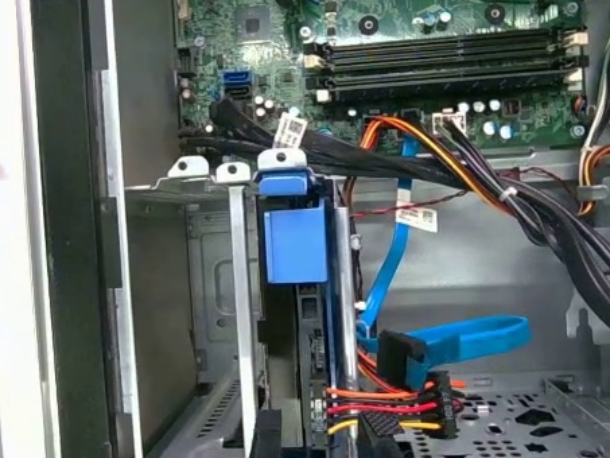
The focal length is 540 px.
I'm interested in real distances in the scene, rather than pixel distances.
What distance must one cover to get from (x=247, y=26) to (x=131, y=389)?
235 millimetres

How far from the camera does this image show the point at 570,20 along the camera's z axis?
0.319 meters

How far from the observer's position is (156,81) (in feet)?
0.936

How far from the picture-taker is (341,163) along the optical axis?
10.48 inches

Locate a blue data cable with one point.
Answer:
(453, 338)

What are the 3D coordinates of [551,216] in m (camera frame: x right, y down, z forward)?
(0.119, -0.006, 0.261)

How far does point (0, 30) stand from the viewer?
364 mm

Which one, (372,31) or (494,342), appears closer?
(494,342)

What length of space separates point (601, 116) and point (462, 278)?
0.124 metres

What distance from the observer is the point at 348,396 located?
0.626ft

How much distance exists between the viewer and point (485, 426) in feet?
0.933

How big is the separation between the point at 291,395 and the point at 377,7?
240 millimetres

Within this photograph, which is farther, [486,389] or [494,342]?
[486,389]

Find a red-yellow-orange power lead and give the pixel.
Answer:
(392, 404)

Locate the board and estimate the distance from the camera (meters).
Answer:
(397, 22), 0.326 meters

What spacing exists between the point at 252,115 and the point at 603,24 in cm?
21.9

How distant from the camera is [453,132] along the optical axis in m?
0.289

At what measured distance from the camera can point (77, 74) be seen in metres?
0.179

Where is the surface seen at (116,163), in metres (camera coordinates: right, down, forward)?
(-0.066, -0.023, 0.184)

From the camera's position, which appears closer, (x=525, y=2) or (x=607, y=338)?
(x=607, y=338)
